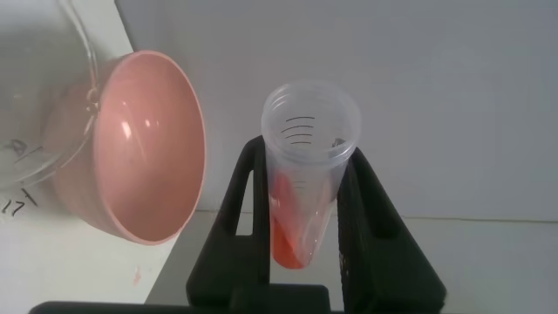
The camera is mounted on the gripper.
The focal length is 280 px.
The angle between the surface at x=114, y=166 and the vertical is 80 degrees.
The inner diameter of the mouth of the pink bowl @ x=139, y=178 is 13.6 centimetres.
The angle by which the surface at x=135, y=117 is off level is 29 degrees.
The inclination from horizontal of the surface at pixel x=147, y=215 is 62 degrees.
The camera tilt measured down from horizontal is 10 degrees.
